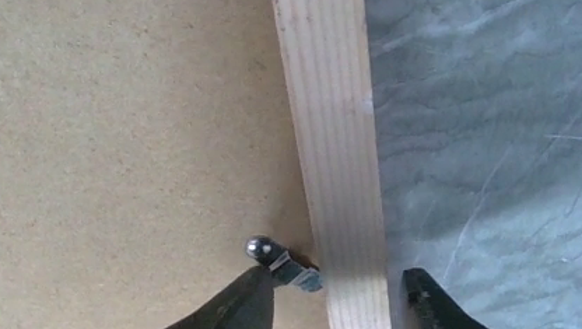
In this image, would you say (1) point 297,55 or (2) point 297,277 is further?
(2) point 297,277

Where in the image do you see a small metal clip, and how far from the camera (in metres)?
[287, 265], 0.148 metres

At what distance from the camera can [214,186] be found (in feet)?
0.447

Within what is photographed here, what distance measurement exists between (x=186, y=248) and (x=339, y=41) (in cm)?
6.6

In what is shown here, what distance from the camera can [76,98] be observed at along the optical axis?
124 millimetres

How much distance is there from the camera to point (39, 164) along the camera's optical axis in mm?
134

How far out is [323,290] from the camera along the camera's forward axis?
6.13 inches

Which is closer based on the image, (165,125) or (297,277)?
(165,125)

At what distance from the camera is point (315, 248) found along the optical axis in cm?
14.6

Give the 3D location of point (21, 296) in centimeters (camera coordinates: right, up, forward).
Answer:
(-6.6, -3.3, 15.7)

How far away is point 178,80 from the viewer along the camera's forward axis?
122 mm

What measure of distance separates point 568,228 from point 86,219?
121 millimetres

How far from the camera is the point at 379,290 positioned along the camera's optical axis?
0.142 m

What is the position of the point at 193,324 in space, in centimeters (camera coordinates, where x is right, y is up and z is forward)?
(-1.6, -2.7, 10.4)

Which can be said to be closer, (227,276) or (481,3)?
(481,3)

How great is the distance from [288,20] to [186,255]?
0.068 metres

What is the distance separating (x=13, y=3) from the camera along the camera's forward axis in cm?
11.4
